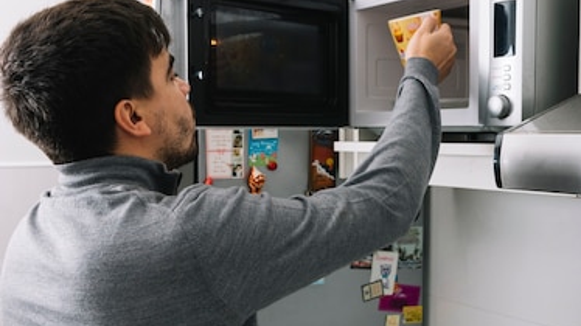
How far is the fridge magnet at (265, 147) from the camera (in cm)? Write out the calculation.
Endpoints: (263, 128), (263, 171)
Physical span ≈ 8.8 cm
Apparent span = 171 − 128 = 43 px
Focal length ≈ 790 px
Distance from the camera = focal length × physical span ÷ apparent span = 790 × 8.8 ÷ 43 = 161.7 cm
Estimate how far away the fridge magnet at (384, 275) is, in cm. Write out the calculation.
Endpoints: (387, 250), (383, 294)
Physical span ≈ 10.2 cm
Apparent span = √((387 − 383)² + (294 − 250)²) = 44 px
Distance from the camera = focal length × physical span ÷ apparent span = 790 × 10.2 ÷ 44 = 183.1 cm
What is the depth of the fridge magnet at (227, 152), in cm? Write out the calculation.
Endpoints: (224, 128), (224, 181)
Physical span ≈ 10.6 cm
Apparent span = 181 − 128 = 53 px
Distance from the camera = focal length × physical span ÷ apparent span = 790 × 10.6 ÷ 53 = 158.0 cm
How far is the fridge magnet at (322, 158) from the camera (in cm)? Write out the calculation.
Endpoints: (323, 131), (320, 190)
Physical span ≈ 12.6 cm
Apparent span = √((323 − 320)² + (190 − 131)²) = 59 px
Distance from the camera = focal length × physical span ÷ apparent span = 790 × 12.6 ÷ 59 = 168.7 cm
